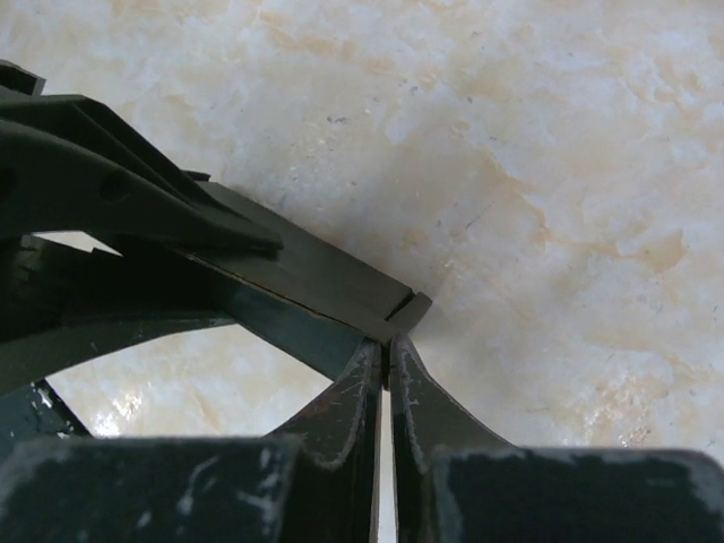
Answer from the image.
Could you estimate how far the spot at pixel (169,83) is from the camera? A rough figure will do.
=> 28 cm
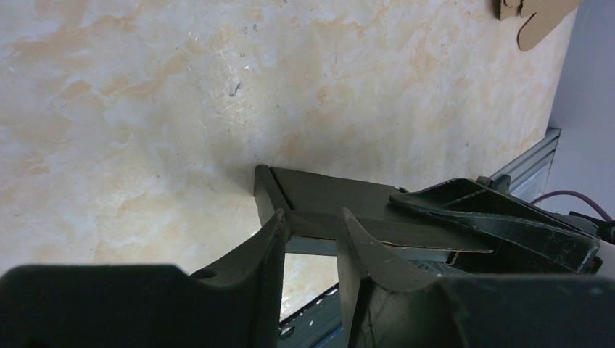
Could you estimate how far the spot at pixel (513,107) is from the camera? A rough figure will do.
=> 47 cm
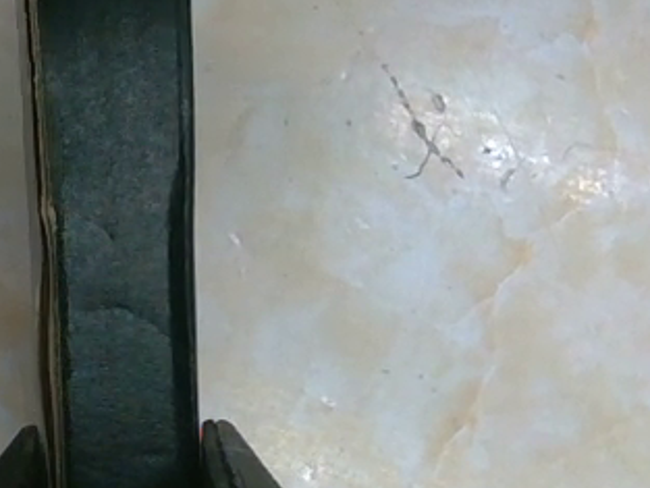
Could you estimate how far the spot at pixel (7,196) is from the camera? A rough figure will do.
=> 20 cm
